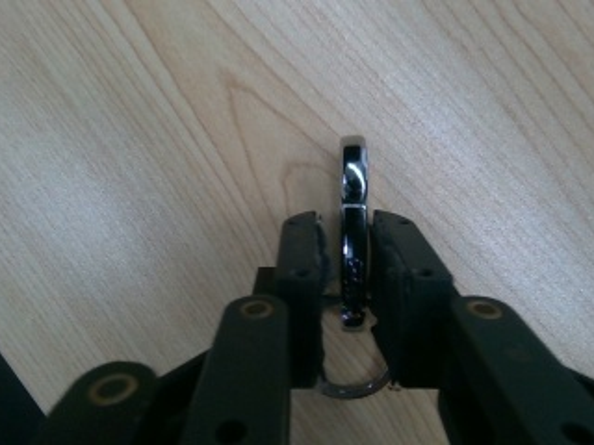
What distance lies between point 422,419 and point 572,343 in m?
0.05

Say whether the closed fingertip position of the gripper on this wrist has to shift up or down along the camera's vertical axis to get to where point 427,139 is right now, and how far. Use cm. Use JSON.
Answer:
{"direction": "up", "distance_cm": 2.9}

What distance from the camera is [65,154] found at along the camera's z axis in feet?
0.39

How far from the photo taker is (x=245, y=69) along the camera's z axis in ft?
0.37

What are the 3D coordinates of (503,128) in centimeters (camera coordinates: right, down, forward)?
(5.7, -2.6, 10.9)

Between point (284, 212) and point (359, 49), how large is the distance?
0.164 feet

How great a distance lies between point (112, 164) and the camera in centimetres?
11.7

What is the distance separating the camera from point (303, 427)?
0.372 ft

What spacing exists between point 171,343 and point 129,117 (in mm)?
66

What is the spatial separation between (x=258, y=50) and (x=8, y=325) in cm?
10.7

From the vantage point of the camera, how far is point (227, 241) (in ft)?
0.38

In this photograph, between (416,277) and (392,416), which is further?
(392,416)

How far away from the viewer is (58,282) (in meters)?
0.12

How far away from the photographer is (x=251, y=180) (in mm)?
114

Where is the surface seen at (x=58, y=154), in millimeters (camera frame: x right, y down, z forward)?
(-68, -19, 118)

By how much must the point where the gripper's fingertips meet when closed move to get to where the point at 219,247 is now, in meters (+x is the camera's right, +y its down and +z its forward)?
(-0.034, 0.001, 0.003)

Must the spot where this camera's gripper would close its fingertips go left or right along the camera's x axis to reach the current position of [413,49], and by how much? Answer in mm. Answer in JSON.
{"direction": "right", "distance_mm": 19}

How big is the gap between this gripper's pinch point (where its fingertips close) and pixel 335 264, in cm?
1.7

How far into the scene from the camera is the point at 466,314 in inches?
2.63

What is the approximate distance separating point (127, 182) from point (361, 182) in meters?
0.07

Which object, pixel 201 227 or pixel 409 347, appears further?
pixel 201 227

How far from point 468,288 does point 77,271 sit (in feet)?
0.36

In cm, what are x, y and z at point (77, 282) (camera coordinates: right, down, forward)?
(-6.3, 1.7, 11.8)

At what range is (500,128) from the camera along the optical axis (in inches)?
4.28

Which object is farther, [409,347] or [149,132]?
[149,132]
